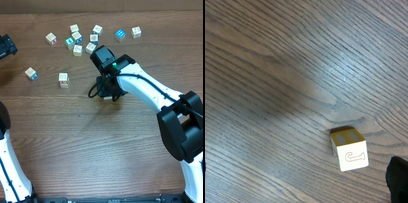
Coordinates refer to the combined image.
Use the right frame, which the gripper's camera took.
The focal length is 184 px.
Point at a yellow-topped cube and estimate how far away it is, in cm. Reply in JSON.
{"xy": [350, 153], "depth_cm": 18.3}
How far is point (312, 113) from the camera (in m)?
0.202
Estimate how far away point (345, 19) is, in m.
0.176
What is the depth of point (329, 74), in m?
0.190
